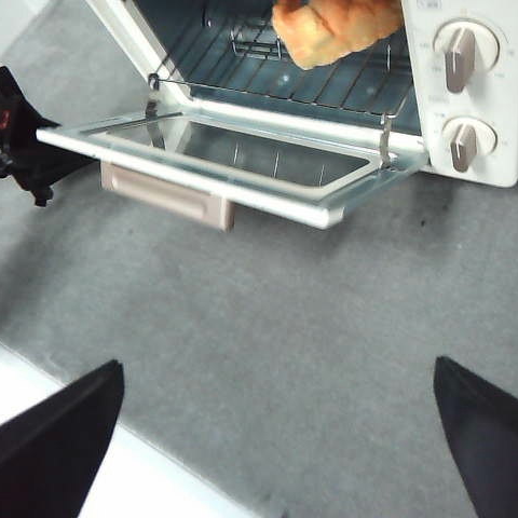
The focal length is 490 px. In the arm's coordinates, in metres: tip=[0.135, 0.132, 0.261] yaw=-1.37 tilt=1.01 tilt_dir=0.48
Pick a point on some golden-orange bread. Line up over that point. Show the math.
Golden-orange bread: at (321, 31)
Where the gripper would land: (426, 499)
Gap right in the picture ~ -0.006 m
Gap up in the picture ~ 0.272 m
Picture right, in the arm's axes = (cos(yaw), sin(yaw)) = (cos(-1.37), sin(-1.37)) = (0.199, -0.980)
Picture up, in the arm's axes = (-sin(yaw), cos(yaw)) = (0.980, 0.199)
Move = gap right * picture right + gap up * picture up = -0.006 * (0.199, -0.980) + 0.272 * (0.980, 0.199) = (0.265, 0.060) m
Target = tip + move = (0.135, 0.132) + (0.265, 0.060) = (0.400, 0.192) m
Length of the move = sqrt(0.265**2 + 0.060**2) = 0.272 m
Lined up to begin with (within 0.02 m)? 0.272 >= 0.02, so no
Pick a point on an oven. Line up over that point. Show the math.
Oven: at (448, 97)
Where the gripper would land: (426, 499)
Gap right in the picture ~ 0.064 m
Gap up in the picture ~ 0.216 m
Picture right, in the arm's axes = (cos(yaw), sin(yaw)) = (cos(-1.37), sin(-1.37)) = (0.199, -0.980)
Picture up, in the arm's axes = (-sin(yaw), cos(yaw)) = (0.980, 0.199)
Move = gap right * picture right + gap up * picture up = 0.064 * (0.199, -0.980) + 0.216 * (0.980, 0.199) = (0.224, -0.020) m
Target = tip + move = (0.135, 0.132) + (0.224, -0.020) = (0.359, 0.112) m
Length of the move = sqrt(0.224**2 + (-0.020)**2) = 0.225 m
Lined up to begin with (within 0.02 m)? 0.225 >= 0.02, so no
